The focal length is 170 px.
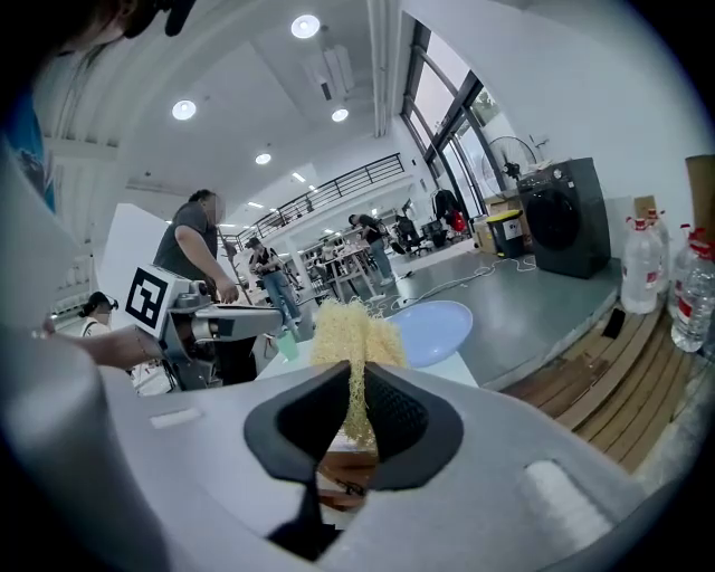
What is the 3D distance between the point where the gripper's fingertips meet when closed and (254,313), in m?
0.122

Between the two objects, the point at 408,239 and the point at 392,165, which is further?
the point at 392,165

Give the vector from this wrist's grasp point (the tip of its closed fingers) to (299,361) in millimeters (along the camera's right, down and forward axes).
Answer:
(-184, 220, 413)

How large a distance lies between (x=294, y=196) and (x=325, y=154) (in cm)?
212.6

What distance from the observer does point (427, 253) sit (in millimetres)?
4162

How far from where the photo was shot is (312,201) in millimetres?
6199

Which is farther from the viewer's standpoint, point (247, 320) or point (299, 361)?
point (299, 361)

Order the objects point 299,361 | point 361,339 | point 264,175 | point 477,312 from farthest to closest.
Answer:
point 264,175
point 477,312
point 299,361
point 361,339

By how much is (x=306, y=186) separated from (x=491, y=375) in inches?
297.97

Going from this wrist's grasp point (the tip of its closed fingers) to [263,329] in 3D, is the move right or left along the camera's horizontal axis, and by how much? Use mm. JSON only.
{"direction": "left", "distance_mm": 97}

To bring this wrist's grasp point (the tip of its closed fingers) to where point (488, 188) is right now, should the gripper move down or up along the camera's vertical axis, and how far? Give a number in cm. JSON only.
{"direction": "up", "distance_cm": 179.2}

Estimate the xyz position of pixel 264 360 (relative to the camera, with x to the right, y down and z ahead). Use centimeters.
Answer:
(-113.1, 97.7, 179.9)

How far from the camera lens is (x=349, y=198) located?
5.704m

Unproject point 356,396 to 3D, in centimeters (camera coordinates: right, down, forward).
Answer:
(0.0, 7.4, 9.6)

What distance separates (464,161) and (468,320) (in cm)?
407.5

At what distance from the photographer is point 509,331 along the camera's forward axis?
80.8 centimetres

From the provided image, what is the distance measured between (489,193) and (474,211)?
72.8 cm

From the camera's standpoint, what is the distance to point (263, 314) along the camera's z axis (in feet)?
0.562

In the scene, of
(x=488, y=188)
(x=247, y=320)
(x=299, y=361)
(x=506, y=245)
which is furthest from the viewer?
(x=488, y=188)

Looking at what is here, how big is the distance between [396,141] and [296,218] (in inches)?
185.88

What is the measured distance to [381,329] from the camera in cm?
11.2

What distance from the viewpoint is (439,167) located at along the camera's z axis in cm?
388.5

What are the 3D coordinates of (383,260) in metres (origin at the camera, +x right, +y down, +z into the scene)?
(0.458, -0.334, 2.826)

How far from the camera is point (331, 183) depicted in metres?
5.956

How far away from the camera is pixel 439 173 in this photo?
4064 mm

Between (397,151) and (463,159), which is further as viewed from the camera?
(397,151)

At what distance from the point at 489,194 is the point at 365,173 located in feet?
14.790
